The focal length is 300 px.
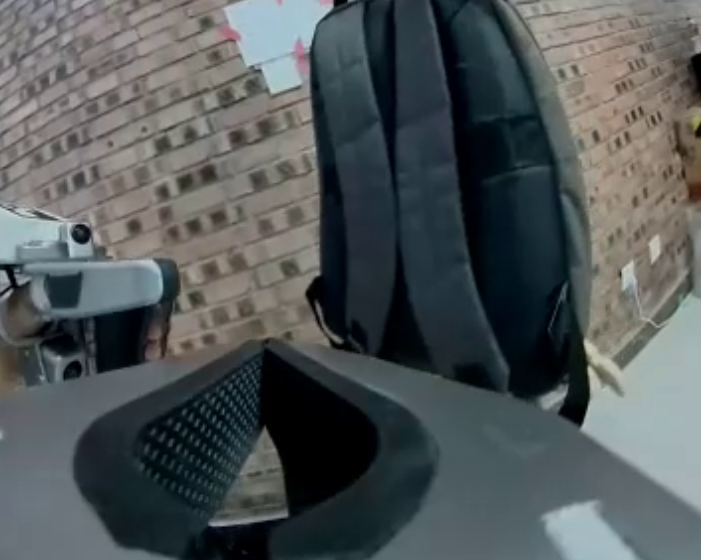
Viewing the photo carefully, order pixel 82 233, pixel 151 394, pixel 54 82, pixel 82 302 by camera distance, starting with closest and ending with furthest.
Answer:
pixel 151 394
pixel 82 302
pixel 82 233
pixel 54 82

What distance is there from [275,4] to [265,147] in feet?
1.43

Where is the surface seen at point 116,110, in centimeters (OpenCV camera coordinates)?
(-63.6, -44.4, 56.7)

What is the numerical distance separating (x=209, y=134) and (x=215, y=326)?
52.6 centimetres

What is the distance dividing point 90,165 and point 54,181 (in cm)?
14.3

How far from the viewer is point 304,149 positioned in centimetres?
71.3

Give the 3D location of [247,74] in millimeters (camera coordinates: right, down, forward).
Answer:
(-254, -534, 629)

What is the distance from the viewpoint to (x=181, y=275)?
725 millimetres

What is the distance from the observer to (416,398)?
0.09 meters

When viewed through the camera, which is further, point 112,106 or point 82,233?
point 112,106

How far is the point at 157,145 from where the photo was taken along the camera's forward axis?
0.62 metres

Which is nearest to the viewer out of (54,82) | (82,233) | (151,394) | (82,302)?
(151,394)

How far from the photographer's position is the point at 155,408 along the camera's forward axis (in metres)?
0.07

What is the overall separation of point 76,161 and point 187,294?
20.34 inches

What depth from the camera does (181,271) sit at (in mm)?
723

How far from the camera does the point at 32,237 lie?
5.41 inches

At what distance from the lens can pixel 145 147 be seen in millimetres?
618

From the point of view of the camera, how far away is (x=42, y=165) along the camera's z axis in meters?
0.55

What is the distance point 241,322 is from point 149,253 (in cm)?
31.5

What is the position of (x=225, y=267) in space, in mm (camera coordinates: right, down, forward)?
(-323, -24, 745)

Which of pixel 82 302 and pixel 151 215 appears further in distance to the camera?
pixel 151 215

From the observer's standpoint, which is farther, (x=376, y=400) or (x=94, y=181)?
(x=94, y=181)

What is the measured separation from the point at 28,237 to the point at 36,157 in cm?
86.8
